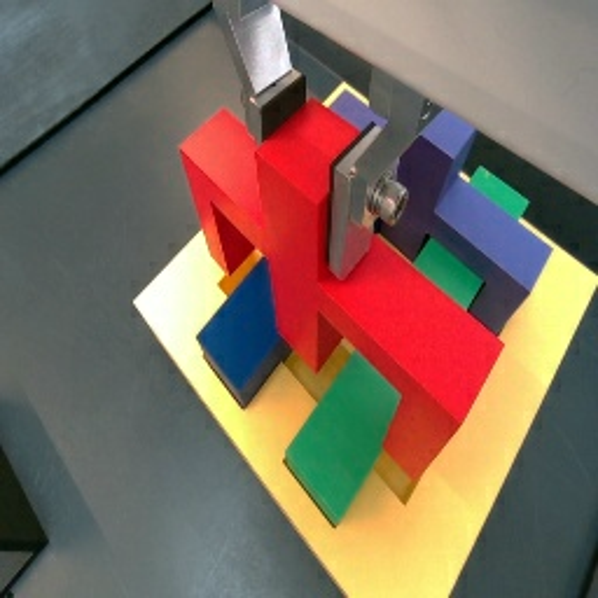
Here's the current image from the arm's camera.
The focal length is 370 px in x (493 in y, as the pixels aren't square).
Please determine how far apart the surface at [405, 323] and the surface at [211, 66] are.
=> They're about 37.4 centimeters apart.
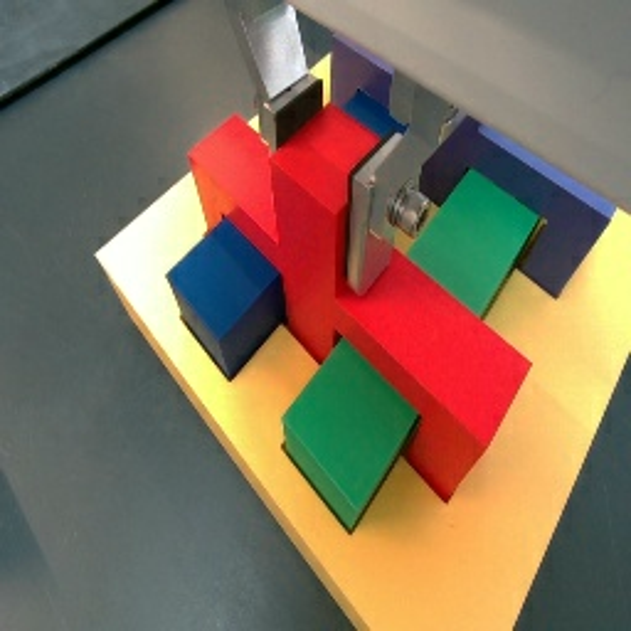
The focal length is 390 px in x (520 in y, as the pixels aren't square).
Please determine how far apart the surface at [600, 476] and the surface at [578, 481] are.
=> They're about 1.3 centimeters apart.
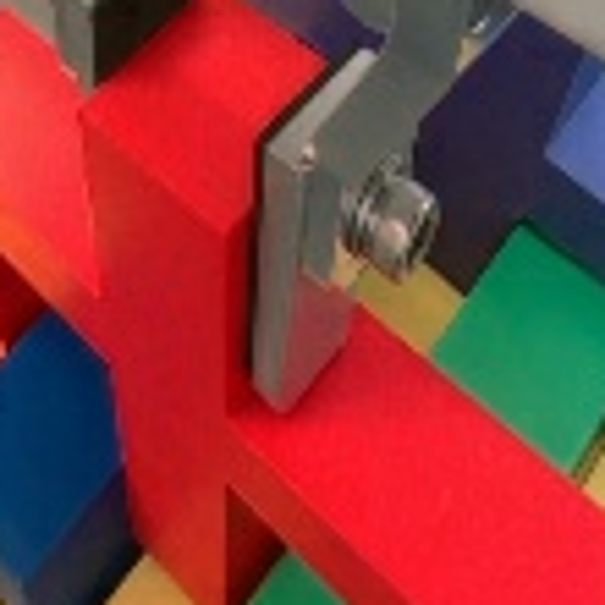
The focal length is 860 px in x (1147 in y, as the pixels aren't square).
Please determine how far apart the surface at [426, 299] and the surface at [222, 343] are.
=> They're about 12.2 centimeters apart.
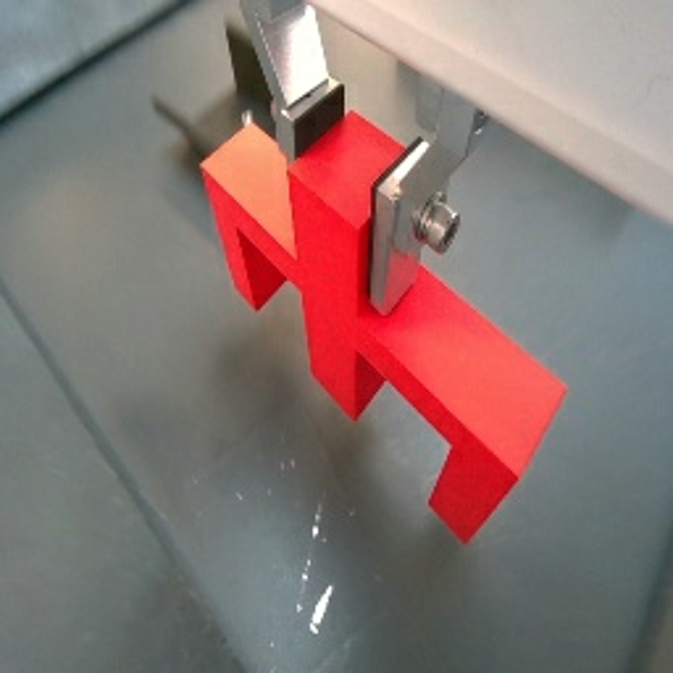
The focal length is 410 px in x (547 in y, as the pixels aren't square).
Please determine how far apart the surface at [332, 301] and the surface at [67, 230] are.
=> They're about 26.5 centimeters apart.
